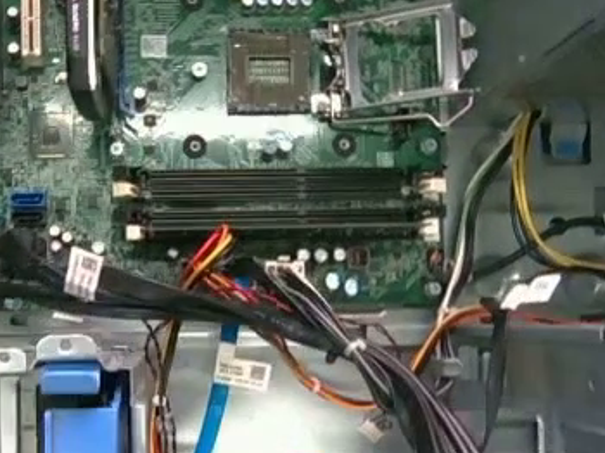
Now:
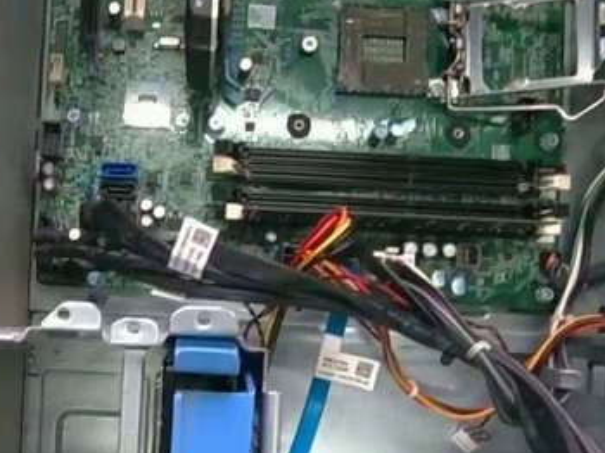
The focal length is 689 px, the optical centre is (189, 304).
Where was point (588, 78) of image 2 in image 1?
[454, 88]
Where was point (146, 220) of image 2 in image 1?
[55, 245]
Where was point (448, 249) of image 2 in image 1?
[339, 254]
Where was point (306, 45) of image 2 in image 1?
[196, 71]
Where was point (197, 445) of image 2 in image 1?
out of view
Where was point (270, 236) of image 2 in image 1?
[172, 252]
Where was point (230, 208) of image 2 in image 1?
[130, 229]
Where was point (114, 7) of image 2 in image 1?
[13, 47]
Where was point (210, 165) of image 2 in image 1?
[111, 189]
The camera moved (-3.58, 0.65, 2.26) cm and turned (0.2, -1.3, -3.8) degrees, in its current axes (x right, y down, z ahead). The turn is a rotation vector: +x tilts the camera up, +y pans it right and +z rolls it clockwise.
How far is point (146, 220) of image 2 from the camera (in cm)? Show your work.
In image 1: (55, 245)
Lens distortion: small
Without the rotation = (55, 245) rotated by (-0.2, 1.3, 3.8) degrees = (75, 239)
Disparity in x = 75 - 146 = -71 px
Pixels from centre = 75 - 189 = -114 px
Depth = (focal length * move right - pixels from centre * move ahead) / disparity = (689 * (-3.58) - (-114) * 2.26) / (-71) = (-2466.62 - (-257.64)) / (-71) = -2208.98 / (-71) = 31.1 cm
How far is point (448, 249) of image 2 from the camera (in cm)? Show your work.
In image 1: (339, 254)
Lens distortion: small
Without the rotation = (339, 254) rotated by (-0.2, 1.3, 3.8) degrees = (358, 267)
Disparity in x = 358 - 448 = -90 px
Pixels from centre = 358 - 189 = 169 px
Depth = (focal length * move right - pixels from centre * move ahead) / disparity = (689 * (-3.58) - 169 * 2.26) / (-90) = (-2466.62 - 381.94) / (-90) = -2848.56 / (-90) = 31.7 cm
